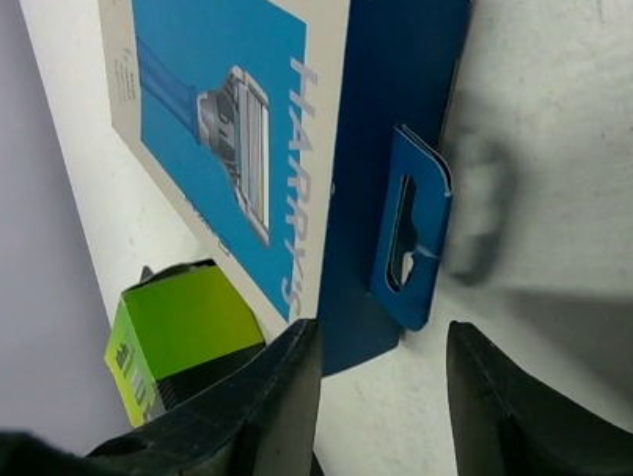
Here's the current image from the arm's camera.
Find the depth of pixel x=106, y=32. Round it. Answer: 11 inches.
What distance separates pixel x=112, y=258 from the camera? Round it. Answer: 22 inches.
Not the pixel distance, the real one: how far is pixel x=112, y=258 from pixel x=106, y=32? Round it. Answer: 12 inches.
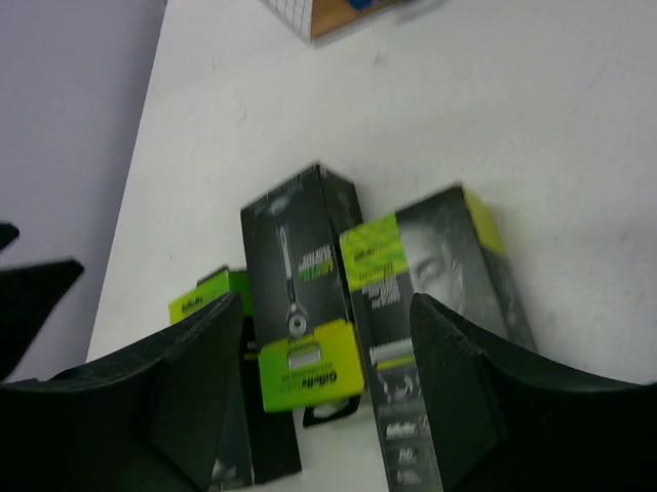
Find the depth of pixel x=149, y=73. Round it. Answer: 29 inches.
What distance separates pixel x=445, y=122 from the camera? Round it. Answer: 13 inches.
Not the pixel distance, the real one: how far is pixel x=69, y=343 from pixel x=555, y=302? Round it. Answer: 28 inches.
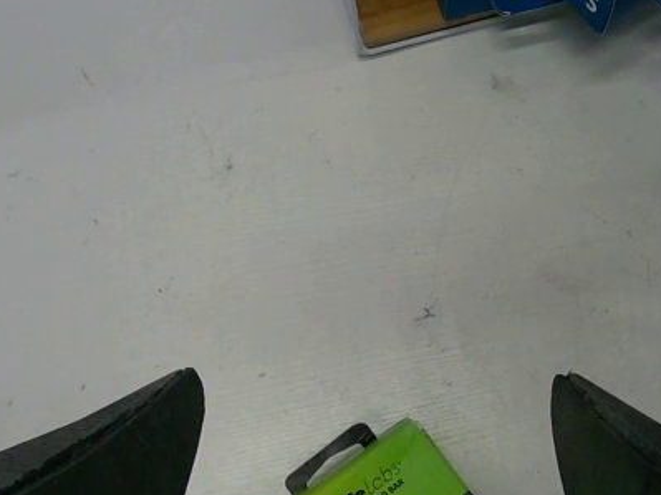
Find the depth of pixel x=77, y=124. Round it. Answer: 19 inches.
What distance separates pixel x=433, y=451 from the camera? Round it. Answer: 12 inches.
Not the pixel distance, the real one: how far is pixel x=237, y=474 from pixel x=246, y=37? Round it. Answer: 12 inches.
